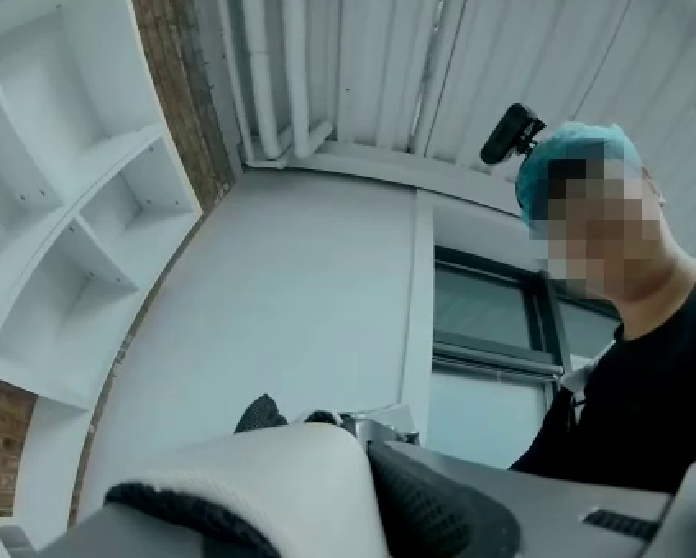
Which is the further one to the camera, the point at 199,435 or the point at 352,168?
the point at 352,168

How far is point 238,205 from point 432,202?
1.050 metres

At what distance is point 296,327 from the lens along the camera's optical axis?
85.5 centimetres

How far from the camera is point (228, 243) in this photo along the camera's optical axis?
1.091m

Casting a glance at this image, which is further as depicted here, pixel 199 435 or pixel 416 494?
pixel 199 435

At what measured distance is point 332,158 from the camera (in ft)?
4.507

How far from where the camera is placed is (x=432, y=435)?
3.014ft

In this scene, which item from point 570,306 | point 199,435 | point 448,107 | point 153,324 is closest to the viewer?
point 199,435

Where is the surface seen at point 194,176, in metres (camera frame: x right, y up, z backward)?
(-0.724, 0.509, -1.077)

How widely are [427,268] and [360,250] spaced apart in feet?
1.002

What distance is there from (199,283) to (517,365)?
61.26 inches

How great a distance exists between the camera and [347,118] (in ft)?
4.573

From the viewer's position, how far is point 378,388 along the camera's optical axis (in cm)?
74.3

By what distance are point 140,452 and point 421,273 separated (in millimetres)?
1240

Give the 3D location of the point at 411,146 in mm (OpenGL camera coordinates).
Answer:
(380, 830, -1468)

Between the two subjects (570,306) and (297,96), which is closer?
(297,96)

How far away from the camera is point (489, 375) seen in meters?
1.095

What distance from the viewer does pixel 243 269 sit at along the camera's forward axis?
3.281 feet

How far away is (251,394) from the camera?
0.701 meters

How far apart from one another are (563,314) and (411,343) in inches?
54.61

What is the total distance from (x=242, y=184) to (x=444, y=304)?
138.3 centimetres

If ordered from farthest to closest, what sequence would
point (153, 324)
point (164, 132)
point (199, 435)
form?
point (153, 324), point (199, 435), point (164, 132)

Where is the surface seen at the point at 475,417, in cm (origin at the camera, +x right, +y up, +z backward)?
(60.7, -64.1, -97.1)
